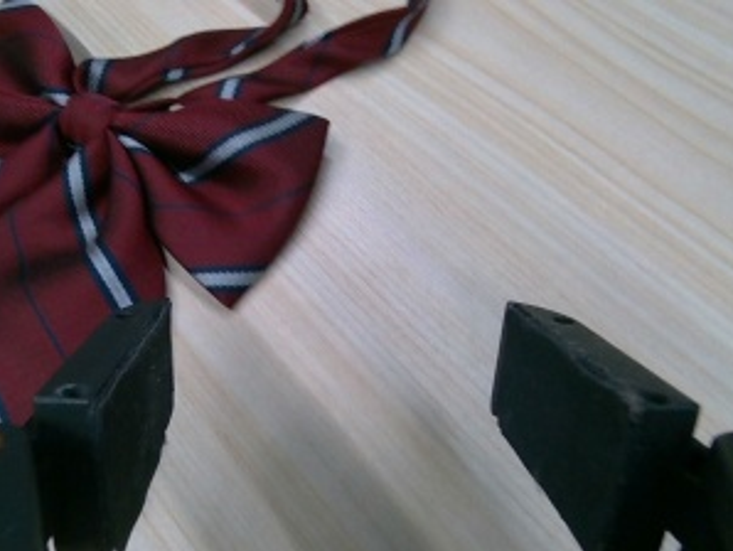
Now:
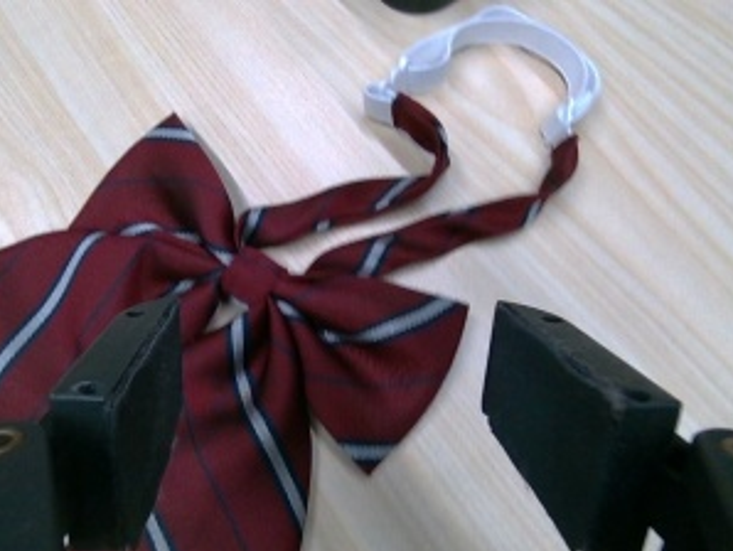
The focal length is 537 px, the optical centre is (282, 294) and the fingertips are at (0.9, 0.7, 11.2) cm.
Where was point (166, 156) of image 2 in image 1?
[7, 24]
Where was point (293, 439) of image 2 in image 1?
[140, 273]
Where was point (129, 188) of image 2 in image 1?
out of view
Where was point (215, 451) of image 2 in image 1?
[50, 293]
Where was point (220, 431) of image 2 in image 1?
[56, 274]
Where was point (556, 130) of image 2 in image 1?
out of view
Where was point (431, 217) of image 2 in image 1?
[288, 53]
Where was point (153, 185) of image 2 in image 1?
out of view
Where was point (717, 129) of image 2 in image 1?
out of view
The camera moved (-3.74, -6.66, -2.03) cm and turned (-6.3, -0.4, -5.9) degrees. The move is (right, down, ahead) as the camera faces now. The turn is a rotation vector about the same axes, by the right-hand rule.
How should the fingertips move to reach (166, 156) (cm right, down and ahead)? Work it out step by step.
In image 1: (7, 24)
Lens distortion: small
Corrected for the turn = (7, 24) rotated by (6.3, 0.4, 5.9) degrees = (27, -83)
Parallax in y = -83 - 156 = -239 px
Pixels from centre = -83 - 294 = -377 px
Depth = (focal length * move down - pixels from centre * move ahead) / parallax = (537 * (-6.66) - (-377) * (-2.03)) / (-239) = (-3576.42 - 765.31) / (-239) = -4341.73 / (-239) = 18.2 cm
Right of the camera = (x - centre x) * depth / focal length = (166 - 282) * 18.2 / 537 = -3.9 cm
Down from the camera = (y - centre y) * depth / focal length = (156 - 294) * 18.2 / 537 = -4.7 cm
Offset = (right, down, depth) - fingertips = (-3.9, -4.7, 18.2) - (0.9, 0.7, 11.2) = (-4.8, -5.4, 7.0) cm
Between the fingers? no
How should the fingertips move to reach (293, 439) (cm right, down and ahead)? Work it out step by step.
In image 1: (140, 273)
Lens distortion: small
Corrected for the turn = (140, 273) rotated by (6.3, 0.4, 5.9) degrees = (148, 199)
Parallax in y = 199 - 439 = -240 px
Pixels from centre = 199 - 294 = -95 px
Depth = (focal length * move down - pixels from centre * move ahead) / parallax = (537 * (-6.66) - (-95) * (-2.03)) / (-240) = (-3576.42 - 192.85) / (-240) = -3769.27 / (-240) = 15.7 cm
Right of the camera = (x - centre x) * depth / focal length = (293 - 282) * 15.7 / 537 = 0.3 cm
Down from the camera = (y - centre y) * depth / focal length = (439 - 294) * 15.7 / 537 = 4.2 cm
Offset = (right, down, depth) - fingertips = (0.3, 4.2, 15.7) - (0.9, 0.7, 11.2) = (-0.6, 3.5, 4.5) cm
Between the fingers? no
